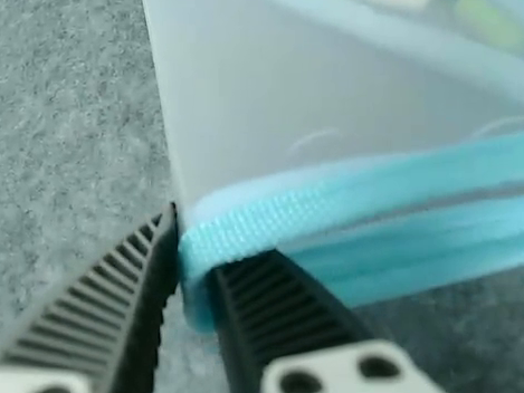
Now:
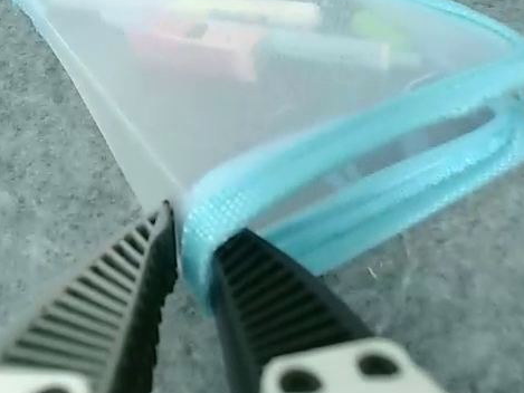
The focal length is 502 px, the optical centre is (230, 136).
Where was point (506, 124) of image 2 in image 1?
out of view
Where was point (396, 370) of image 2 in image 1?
on the gripper
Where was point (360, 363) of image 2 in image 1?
on the gripper
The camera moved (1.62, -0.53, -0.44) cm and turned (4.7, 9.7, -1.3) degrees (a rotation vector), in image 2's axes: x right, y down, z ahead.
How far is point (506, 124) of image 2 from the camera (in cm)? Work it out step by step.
In image 1: out of view, so can't triangulate
Depth ≈ 16.6 cm
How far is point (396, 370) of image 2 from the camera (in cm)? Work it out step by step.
In image 1: it moves with the camera, so can't triangulate
Depth ≈ 7.4 cm
